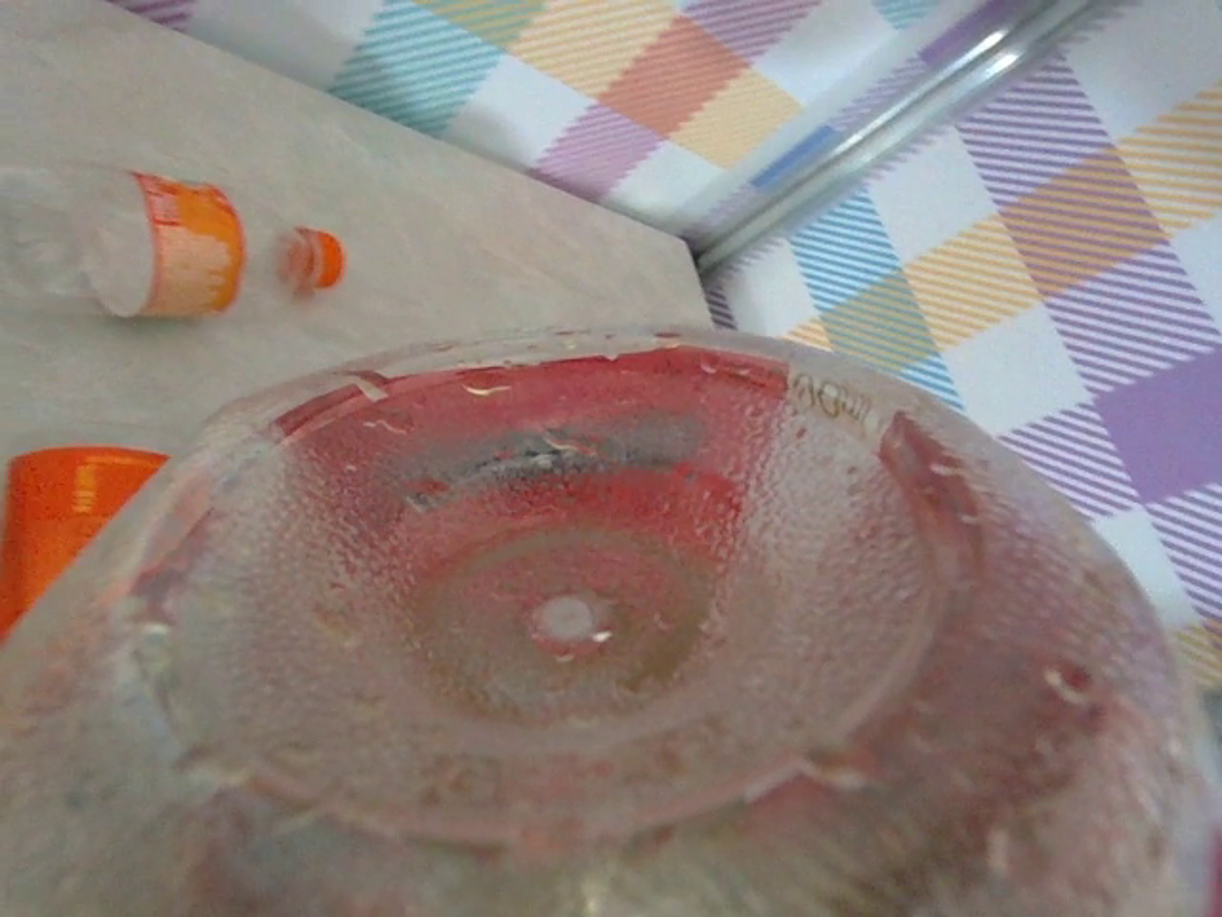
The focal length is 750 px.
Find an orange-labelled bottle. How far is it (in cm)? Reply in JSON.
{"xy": [163, 243], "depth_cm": 30.2}
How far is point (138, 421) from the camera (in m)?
0.32
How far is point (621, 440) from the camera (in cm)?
14.4
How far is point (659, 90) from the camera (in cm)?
57.6
